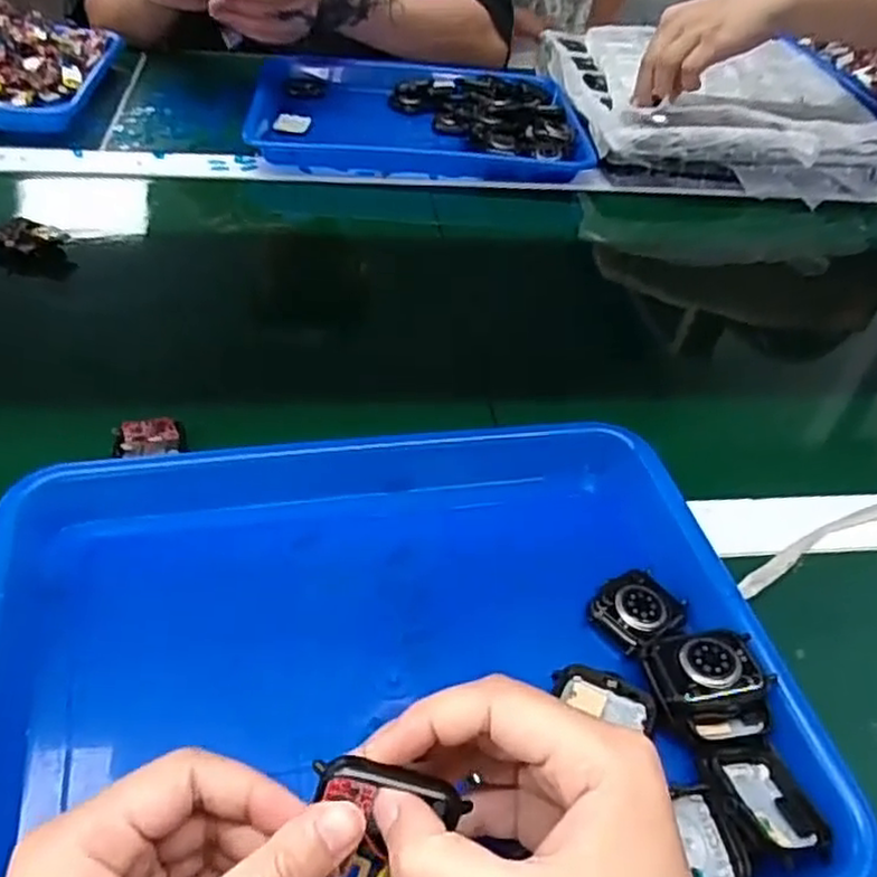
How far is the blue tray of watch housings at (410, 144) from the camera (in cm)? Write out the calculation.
Edges: (246, 113), (587, 133)
Real span ≈ 35.3 cm
Apparent span = √((587 − 246)² + (133 − 113)²) = 342 px
Focal length ≈ 750 px
Distance from the camera = focal length × real span ÷ apparent span = 750 × 35.3 ÷ 342 = 77.4 cm
